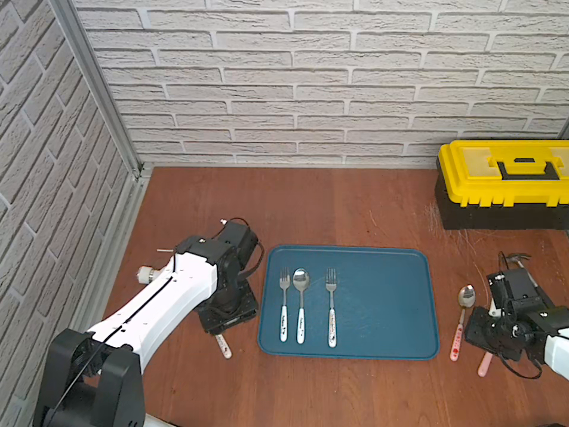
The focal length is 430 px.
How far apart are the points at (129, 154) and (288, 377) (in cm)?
76.0
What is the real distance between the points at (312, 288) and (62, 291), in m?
0.542
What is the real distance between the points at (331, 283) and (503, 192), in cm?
43.9
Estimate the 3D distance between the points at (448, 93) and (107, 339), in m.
0.938
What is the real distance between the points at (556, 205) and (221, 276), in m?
0.770
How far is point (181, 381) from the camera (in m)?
0.865
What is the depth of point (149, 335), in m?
0.479
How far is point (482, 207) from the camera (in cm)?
98.5
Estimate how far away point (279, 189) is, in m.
1.186
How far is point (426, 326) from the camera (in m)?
0.928
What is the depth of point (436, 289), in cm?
98.7
